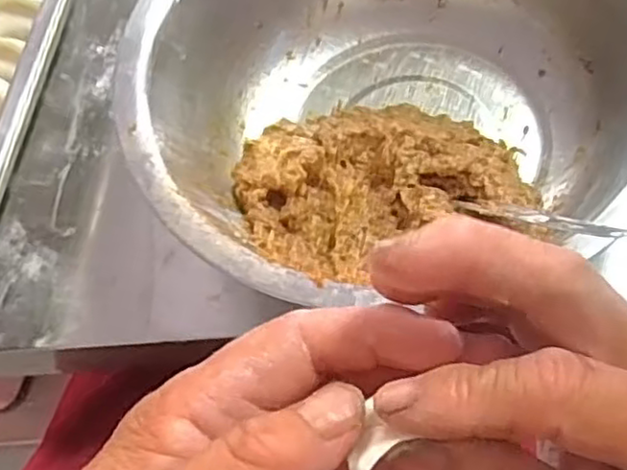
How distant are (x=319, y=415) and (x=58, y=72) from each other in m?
0.400

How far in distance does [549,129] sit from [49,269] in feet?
0.999

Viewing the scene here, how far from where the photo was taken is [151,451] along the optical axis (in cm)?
15.3

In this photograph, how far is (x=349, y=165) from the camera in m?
0.381

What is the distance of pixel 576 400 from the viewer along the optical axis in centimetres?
13.3

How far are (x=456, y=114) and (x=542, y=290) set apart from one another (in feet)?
0.921

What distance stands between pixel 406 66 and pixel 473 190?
12.2cm

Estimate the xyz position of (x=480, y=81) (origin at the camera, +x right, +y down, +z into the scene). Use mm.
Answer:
(109, -98, 422)

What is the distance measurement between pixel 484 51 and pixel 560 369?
33.4 centimetres

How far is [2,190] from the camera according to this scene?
1.462 feet

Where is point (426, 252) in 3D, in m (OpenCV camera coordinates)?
(0.026, 0.004, 0.147)

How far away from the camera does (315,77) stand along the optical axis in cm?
44.4

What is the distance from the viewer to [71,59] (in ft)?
1.622

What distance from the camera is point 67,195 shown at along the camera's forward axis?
1.458ft

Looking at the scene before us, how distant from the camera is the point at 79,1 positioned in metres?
0.514

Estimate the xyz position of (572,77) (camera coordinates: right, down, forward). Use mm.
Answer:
(161, -97, 396)

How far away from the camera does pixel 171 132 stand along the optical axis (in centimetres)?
36.6
